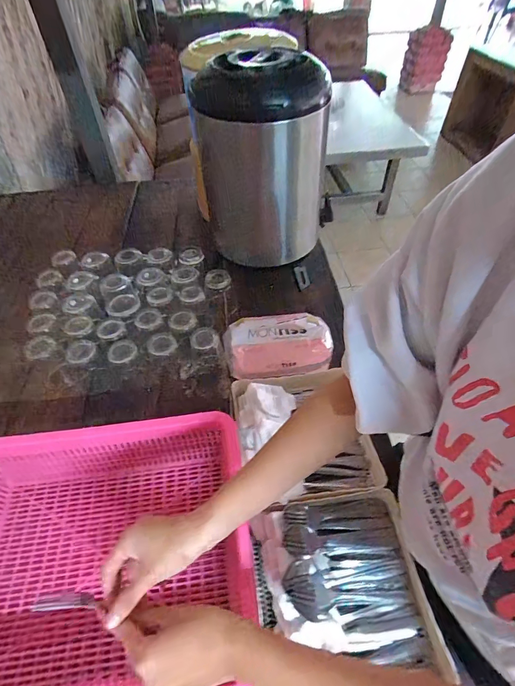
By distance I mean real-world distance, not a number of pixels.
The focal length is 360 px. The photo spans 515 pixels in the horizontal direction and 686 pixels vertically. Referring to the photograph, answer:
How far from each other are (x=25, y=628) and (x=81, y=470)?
19.5 cm

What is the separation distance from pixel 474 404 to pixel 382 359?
0.284 ft

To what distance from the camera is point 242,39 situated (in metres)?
0.864

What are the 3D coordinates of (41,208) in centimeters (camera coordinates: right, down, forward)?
(-70.5, -44.0, 117.8)

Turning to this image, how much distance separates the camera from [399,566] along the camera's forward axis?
0.485m

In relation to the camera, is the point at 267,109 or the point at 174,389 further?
the point at 174,389

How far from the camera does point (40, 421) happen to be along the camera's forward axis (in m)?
0.699

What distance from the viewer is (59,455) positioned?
532mm

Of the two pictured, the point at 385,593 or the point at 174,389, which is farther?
the point at 174,389

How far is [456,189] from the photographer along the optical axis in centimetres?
24.7

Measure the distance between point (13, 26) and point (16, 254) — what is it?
96.6cm

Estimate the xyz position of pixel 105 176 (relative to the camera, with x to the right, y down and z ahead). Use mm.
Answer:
(-879, -962, 2085)

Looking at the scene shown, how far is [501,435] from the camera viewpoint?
0.235 metres

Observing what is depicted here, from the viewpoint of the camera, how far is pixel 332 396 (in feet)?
1.268

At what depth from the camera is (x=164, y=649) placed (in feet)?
0.970

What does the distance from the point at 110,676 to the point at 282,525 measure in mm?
261

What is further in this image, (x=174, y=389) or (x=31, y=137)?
(x=31, y=137)

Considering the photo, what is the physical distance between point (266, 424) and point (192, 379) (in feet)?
0.709

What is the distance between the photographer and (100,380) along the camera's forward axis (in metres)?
0.706

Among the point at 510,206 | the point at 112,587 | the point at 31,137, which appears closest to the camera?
the point at 510,206

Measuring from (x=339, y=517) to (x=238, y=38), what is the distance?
3.408 feet

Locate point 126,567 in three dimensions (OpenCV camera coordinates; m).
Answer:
(-0.129, 0.221, 0.356)

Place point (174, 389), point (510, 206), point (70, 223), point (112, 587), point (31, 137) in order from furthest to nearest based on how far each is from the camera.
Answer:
1. point (31, 137)
2. point (70, 223)
3. point (174, 389)
4. point (112, 587)
5. point (510, 206)
